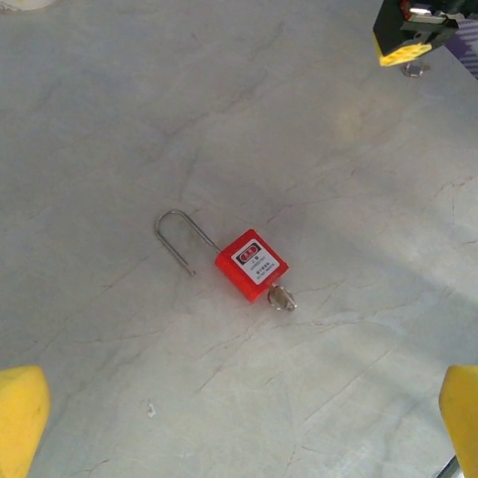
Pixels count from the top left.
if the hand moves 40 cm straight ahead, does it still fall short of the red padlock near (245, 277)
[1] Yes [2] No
2
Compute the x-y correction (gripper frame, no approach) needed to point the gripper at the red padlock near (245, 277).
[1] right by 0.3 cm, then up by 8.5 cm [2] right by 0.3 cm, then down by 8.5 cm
2
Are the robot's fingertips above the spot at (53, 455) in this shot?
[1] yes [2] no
1
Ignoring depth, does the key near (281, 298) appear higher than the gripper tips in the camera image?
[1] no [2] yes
2
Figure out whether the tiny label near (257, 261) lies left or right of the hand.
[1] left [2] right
2
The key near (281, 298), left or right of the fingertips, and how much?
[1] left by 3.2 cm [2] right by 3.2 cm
2
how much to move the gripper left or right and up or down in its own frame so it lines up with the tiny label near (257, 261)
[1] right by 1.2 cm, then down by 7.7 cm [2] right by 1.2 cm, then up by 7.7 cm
1
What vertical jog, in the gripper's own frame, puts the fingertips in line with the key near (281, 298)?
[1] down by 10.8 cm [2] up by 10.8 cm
1
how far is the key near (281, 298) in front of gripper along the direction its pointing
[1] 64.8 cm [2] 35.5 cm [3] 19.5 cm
3
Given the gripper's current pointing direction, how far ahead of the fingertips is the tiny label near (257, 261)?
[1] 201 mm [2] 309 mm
1
